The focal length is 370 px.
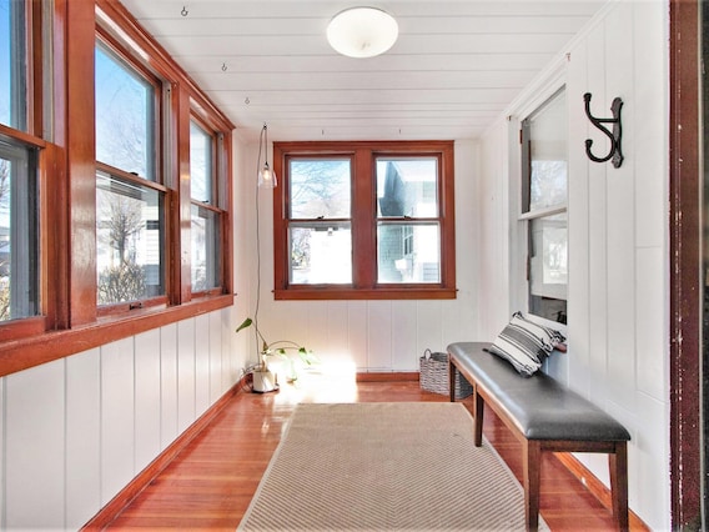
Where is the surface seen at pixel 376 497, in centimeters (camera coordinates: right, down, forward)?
(11, 110, 174)

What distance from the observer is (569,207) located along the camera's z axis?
194 cm

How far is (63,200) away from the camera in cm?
144

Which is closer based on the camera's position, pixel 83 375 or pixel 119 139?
pixel 83 375

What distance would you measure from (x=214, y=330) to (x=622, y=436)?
2.55 metres

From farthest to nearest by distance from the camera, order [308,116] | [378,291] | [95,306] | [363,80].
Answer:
[378,291] → [308,116] → [363,80] → [95,306]

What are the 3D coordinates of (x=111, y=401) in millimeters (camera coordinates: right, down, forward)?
(-1070, 599, 1673)

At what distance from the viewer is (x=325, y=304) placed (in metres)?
3.59

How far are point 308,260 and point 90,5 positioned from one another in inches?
95.6

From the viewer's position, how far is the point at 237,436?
96.1 inches

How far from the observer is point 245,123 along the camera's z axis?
10.4 feet

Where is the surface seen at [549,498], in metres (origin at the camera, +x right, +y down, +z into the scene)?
(0.95, 1.13, 1.74)

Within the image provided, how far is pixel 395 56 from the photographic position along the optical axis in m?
2.04

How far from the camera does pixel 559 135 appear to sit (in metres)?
2.18

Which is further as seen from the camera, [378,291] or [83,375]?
[378,291]

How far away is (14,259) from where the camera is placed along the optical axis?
133 centimetres

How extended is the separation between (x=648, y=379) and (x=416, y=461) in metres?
1.23

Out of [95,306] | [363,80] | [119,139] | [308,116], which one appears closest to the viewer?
[95,306]

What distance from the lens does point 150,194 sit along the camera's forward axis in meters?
2.17

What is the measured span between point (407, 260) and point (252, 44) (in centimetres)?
227

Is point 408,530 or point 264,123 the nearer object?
point 408,530

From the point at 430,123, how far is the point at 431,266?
1343 mm

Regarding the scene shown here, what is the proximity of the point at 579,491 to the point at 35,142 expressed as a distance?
9.14 feet
